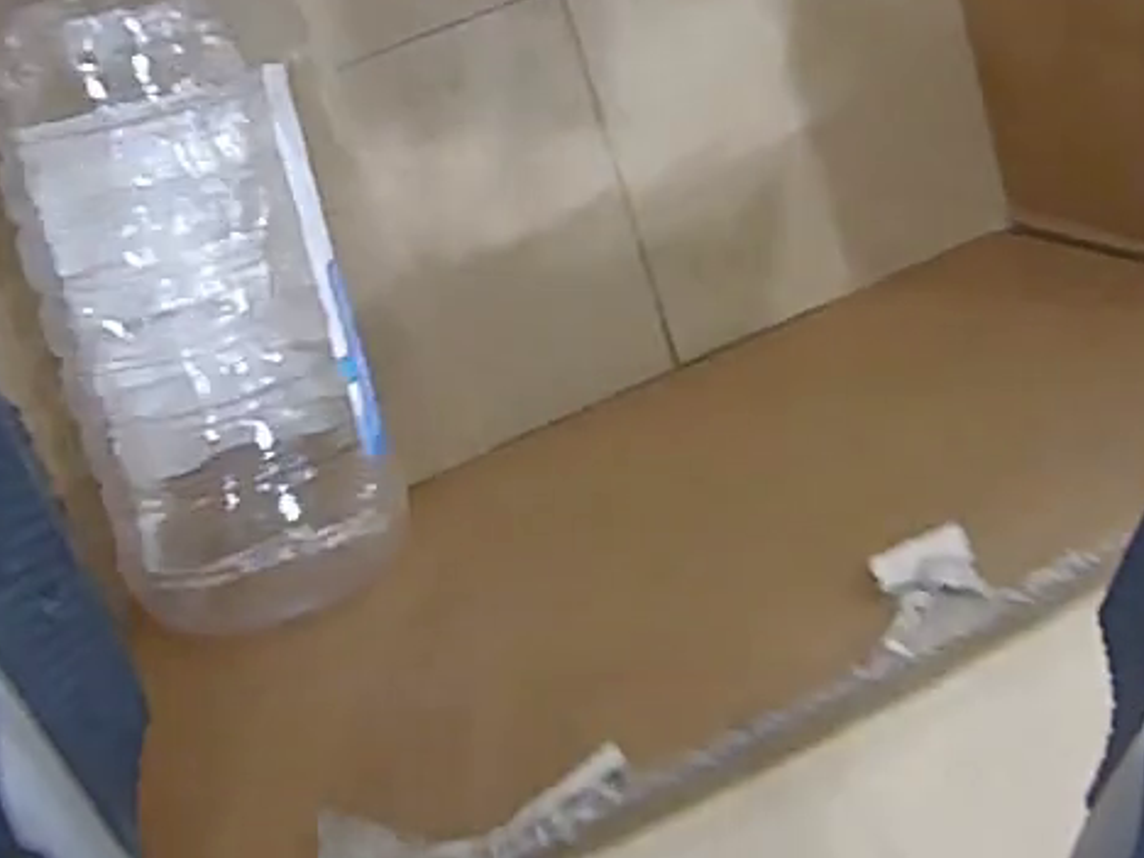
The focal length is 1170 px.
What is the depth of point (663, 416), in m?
0.305
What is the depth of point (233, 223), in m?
0.249
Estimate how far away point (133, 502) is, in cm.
25.5
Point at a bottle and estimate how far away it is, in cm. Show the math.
Location: (157, 182)
Opposite edges: (16, 227), (304, 151)
Apparent span = sqrt((304 - 16)**2 + (227 - 151)**2) = 298 px
True span ~ 6.2 cm
Depth = focal length * true span / apparent span = 1170 * 6.2 / 298 = 24.3 cm
